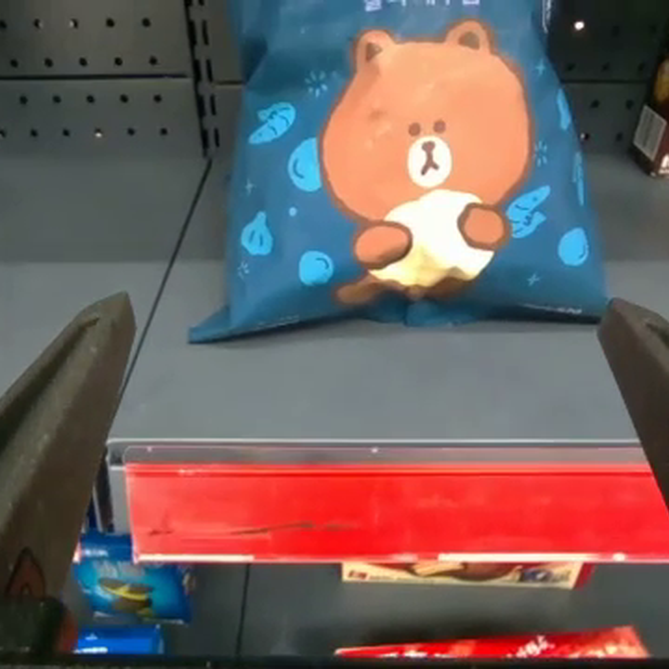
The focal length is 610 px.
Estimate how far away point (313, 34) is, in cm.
23.1
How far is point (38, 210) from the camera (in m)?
0.39
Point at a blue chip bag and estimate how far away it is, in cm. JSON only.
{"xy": [411, 216], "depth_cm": 24.5}
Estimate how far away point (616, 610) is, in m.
0.60
